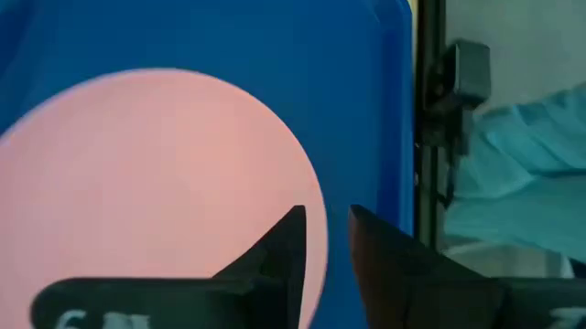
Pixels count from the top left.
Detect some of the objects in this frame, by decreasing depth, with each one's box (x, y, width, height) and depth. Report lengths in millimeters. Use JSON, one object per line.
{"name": "blue plastic tray", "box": [0, 0, 413, 328], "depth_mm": 265}
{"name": "pink round plate", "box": [0, 69, 328, 260], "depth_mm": 222}
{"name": "black metal clamp", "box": [423, 39, 68, 168], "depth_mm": 208}

